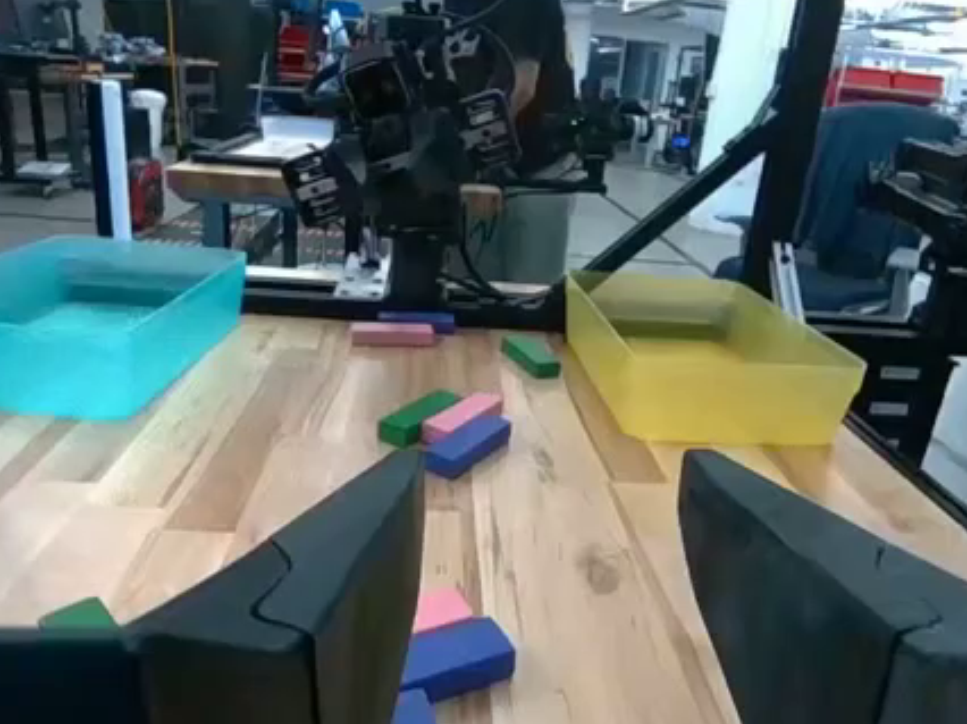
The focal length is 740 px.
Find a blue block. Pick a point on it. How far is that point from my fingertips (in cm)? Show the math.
Where the fingertips would meet: pixel (563, 486), depth ≈ 11.0 cm
Blue block: pixel (461, 654), depth ≈ 30.9 cm
Forward = object depth - fingertip depth = 30.9 - 11.0 = 19.9 cm
Right of the fingertips ≈ -2.4 cm
Down from the fingertips ≈ 10.6 cm
Total distance = √(forward² + right² + down²) = √(19.9² + (-2.4)² + 10.6²) = 22.7 cm
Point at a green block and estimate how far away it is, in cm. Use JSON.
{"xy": [396, 423], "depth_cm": 50.9}
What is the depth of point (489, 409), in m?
0.537
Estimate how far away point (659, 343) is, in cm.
75.9
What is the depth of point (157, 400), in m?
0.537
